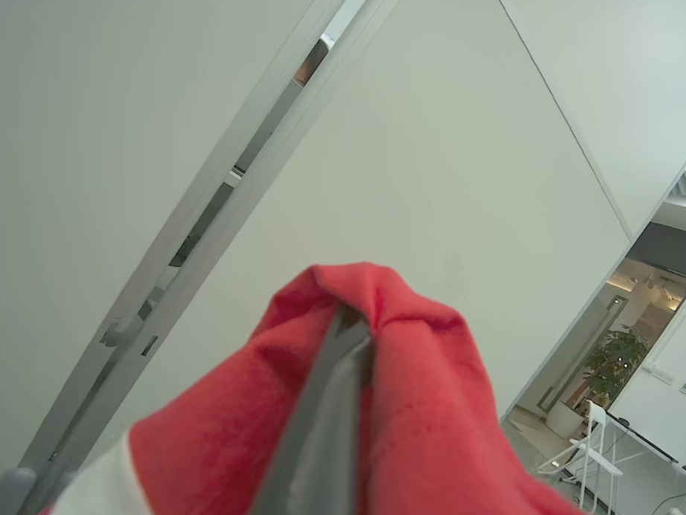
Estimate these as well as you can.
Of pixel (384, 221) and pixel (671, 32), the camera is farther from pixel (671, 32).
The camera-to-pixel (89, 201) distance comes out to 461 millimeters.
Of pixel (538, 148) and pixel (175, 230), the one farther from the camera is pixel (538, 148).
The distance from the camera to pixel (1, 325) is 471 millimeters.
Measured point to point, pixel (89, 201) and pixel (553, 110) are 804 millimeters apart.
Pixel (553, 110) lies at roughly 693 millimeters from the camera.
